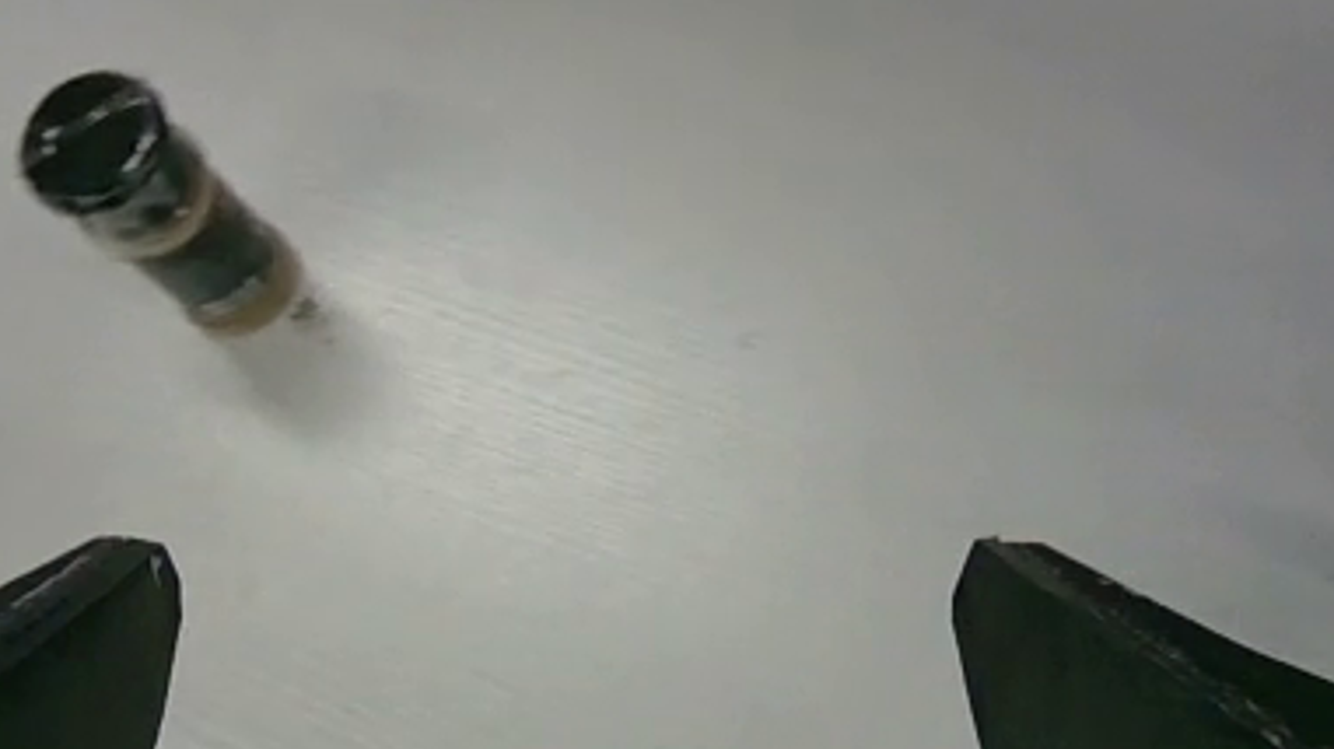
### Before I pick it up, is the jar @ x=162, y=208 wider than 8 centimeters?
No

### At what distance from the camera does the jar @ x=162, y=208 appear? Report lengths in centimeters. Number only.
36.8

